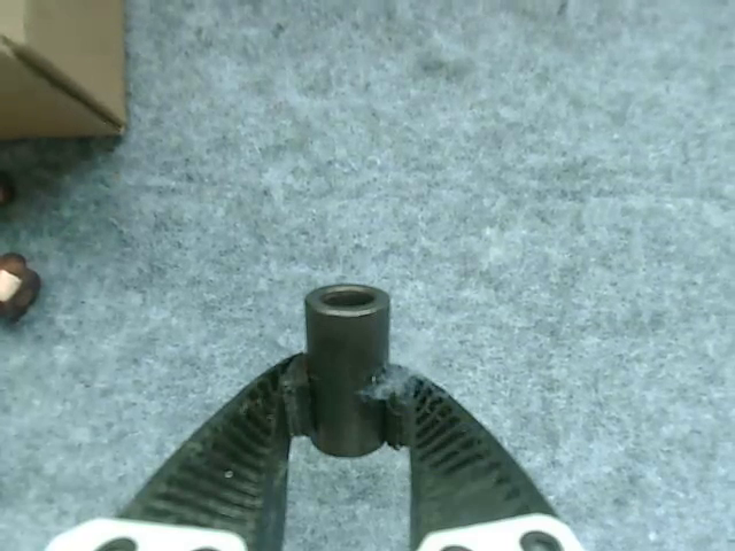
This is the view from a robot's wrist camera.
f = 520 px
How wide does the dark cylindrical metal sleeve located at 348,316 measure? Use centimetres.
1.6
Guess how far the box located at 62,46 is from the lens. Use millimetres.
124
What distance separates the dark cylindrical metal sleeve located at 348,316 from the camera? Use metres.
0.105
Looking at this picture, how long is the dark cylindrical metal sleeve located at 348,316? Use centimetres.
3.8
